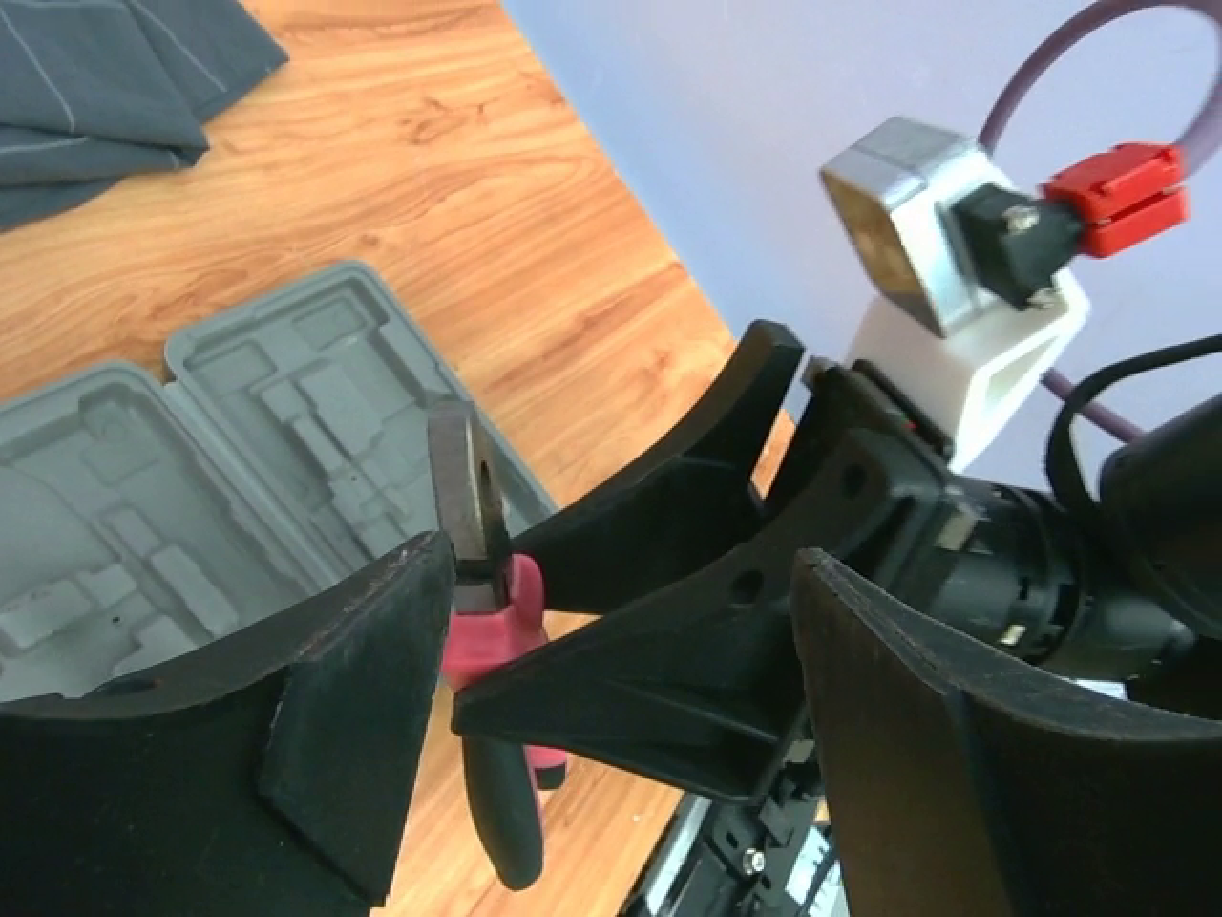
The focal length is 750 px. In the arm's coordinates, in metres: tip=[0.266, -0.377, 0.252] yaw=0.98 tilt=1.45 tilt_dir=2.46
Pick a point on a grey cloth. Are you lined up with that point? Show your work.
Grey cloth: at (111, 85)
Going straight down, the gripper lands at: (492, 621)
Error right in the image ~ -0.150 m
Error up in the image ~ 0.251 m
Image right, in the arm's axes = (cos(yaw), sin(yaw)) = (cos(0.98), sin(0.98)) = (0.557, 0.830)
Image up, in the arm's axes = (-sin(yaw), cos(yaw)) = (-0.830, 0.557)
Move = error right * image right + error up * image up = -0.150 * (0.557, 0.830) + 0.251 * (-0.830, 0.557) = (-0.292, 0.015) m
New position = tip + move = (0.266, -0.377) + (-0.292, 0.015) = (-0.026, -0.362) m
Length of the move = sqrt((-0.292)**2 + 0.015**2) = 0.292 m
Lined up (within 0.02 m)? 0.292 >= 0.02, so no
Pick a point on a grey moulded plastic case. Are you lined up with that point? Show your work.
Grey moulded plastic case: at (180, 511)
Going straight down, the gripper lands at: (492, 621)
Error right in the image ~ -0.062 m
Error up in the image ~ 0.079 m
Image right, in the arm's axes = (cos(yaw), sin(yaw)) = (cos(0.98), sin(0.98)) = (0.557, 0.830)
Image up, in the arm's axes = (-sin(yaw), cos(yaw)) = (-0.830, 0.557)
Move = error right * image right + error up * image up = -0.062 * (0.557, 0.830) + 0.079 * (-0.830, 0.557) = (-0.100, -0.007) m
New position = tip + move = (0.266, -0.377) + (-0.100, -0.007) = (0.166, -0.384) m
Length of the move = sqrt((-0.100)**2 + (-0.007)**2) = 0.100 m
Lined up (within 0.02 m)? 0.100 >= 0.02, so no
